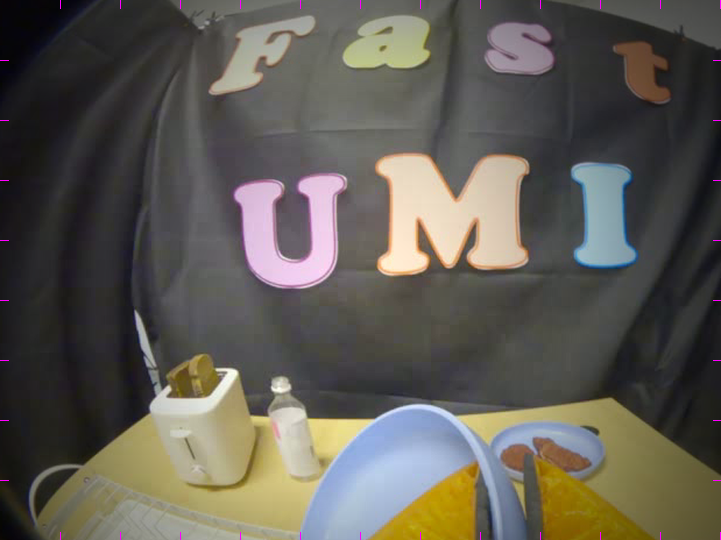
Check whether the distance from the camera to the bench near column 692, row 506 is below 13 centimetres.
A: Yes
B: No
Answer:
B
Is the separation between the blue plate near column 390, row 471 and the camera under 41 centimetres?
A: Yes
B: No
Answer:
A
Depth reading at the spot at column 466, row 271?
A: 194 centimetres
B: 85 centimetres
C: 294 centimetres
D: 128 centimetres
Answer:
B
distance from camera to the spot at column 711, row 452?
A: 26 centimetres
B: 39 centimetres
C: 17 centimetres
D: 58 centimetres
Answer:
D
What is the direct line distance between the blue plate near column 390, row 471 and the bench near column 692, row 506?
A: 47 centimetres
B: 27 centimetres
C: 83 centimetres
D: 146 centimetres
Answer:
A
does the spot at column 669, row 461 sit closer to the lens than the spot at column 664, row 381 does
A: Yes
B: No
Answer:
A
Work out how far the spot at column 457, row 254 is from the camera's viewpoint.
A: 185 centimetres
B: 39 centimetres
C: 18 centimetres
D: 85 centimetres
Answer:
D
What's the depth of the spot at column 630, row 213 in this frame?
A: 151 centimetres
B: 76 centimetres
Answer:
B
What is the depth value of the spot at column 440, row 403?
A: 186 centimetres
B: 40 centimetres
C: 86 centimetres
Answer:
C
